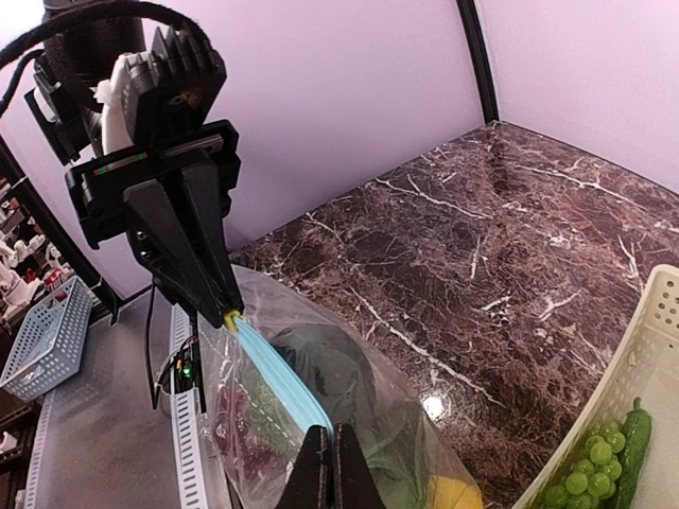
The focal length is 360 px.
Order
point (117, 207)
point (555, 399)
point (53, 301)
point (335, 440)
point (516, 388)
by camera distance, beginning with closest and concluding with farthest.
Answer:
point (335, 440)
point (117, 207)
point (555, 399)
point (516, 388)
point (53, 301)

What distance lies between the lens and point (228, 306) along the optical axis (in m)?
0.176

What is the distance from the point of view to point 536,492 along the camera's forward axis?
0.188m

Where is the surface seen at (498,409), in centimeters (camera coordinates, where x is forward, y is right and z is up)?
(31.0, 16.6, -15.2)

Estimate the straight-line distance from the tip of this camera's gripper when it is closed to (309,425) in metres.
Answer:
0.008

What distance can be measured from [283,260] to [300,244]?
0.046 m

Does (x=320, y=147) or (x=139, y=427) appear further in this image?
(x=320, y=147)

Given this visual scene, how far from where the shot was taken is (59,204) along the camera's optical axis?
593mm

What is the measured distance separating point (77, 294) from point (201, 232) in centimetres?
78.3

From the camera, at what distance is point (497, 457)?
27.4 cm

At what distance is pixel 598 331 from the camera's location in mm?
318

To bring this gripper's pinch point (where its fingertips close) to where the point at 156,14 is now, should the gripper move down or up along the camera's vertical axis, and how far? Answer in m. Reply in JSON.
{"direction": "up", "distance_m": 0.138}

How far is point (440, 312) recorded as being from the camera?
43.0cm

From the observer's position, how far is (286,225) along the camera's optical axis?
2.391ft

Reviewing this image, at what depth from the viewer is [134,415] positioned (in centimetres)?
46.4

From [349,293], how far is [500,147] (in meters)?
0.452

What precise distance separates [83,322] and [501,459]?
2.754 feet

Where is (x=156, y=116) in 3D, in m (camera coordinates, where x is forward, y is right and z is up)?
(0.123, -0.067, 0.054)

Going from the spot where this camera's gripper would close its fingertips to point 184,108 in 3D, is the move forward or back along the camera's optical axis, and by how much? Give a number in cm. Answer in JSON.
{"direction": "forward", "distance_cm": 3.5}

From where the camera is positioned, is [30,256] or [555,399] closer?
[555,399]

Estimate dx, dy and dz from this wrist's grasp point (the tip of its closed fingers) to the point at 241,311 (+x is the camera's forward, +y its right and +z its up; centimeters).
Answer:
(8.1, -4.4, 2.5)

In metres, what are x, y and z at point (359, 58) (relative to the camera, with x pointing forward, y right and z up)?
(0.658, 0.059, 0.396)

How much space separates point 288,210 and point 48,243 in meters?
0.864

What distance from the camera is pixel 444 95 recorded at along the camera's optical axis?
2.490ft

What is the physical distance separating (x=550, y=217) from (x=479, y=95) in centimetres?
46.7

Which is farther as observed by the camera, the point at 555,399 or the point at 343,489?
the point at 555,399

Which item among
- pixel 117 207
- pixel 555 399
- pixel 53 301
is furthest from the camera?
pixel 53 301
